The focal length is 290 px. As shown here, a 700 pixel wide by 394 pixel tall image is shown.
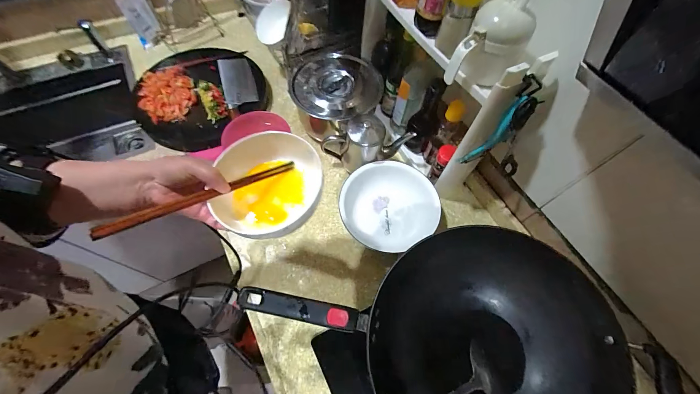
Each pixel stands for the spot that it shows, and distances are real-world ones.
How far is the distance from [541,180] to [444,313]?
0.312 m

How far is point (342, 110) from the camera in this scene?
0.673 m

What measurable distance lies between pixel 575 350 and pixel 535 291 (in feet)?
0.320

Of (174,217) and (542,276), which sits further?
(174,217)

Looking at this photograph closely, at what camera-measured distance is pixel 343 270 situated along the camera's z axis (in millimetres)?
634

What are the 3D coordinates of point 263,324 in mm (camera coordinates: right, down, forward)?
(-169, 249, 574)

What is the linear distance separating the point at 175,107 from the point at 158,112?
0.142 feet

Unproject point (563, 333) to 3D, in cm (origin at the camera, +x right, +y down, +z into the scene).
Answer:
(34.5, 22.1, 47.5)

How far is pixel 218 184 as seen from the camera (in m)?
0.369

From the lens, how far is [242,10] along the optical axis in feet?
3.141

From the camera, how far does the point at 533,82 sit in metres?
0.428

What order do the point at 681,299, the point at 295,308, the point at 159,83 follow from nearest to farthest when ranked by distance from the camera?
the point at 295,308 → the point at 681,299 → the point at 159,83

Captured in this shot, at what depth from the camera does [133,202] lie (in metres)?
0.362

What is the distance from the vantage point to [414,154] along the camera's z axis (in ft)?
2.544

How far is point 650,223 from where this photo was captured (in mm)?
603

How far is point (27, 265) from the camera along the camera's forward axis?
0.262 meters

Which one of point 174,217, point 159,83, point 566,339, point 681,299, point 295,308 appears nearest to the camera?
point 295,308

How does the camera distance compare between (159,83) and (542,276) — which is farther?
(159,83)

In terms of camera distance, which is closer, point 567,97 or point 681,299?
point 567,97

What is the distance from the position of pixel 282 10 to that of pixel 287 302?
0.730m

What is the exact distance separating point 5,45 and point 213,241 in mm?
727

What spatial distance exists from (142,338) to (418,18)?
630 mm

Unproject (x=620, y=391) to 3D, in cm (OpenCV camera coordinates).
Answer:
(38.0, 27.4, 41.3)
